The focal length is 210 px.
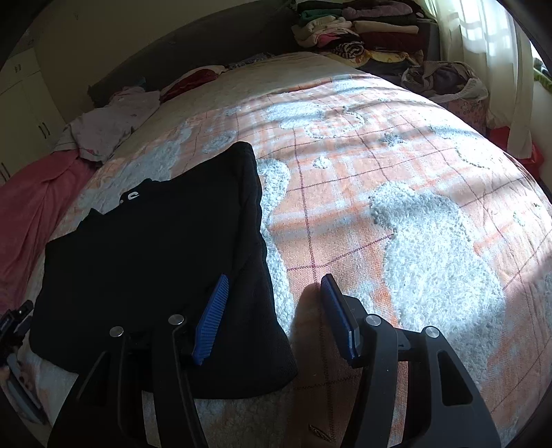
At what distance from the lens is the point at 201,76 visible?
105.1 cm

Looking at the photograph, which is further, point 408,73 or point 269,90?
point 408,73

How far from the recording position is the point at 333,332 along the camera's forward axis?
0.083 m

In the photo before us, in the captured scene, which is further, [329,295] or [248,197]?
[248,197]

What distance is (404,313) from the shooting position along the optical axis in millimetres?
93

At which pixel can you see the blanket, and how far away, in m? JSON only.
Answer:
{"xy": [414, 224], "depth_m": 0.128}

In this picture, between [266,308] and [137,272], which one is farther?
[137,272]

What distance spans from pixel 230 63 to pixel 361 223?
1829 mm

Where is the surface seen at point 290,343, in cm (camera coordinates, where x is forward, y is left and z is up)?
(10.1, -0.9, -6.3)

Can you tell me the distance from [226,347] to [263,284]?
44 mm

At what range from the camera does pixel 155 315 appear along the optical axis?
0.398 feet

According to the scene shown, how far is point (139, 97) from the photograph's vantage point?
41.68 inches

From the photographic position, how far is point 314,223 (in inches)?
6.10

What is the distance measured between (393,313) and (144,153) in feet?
1.719

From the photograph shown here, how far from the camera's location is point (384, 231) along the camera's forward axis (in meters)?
0.132

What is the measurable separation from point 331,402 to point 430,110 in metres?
0.390

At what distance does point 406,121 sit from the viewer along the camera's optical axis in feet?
0.722

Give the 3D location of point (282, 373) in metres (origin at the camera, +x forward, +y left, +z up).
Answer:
(0.086, -0.004, -0.072)
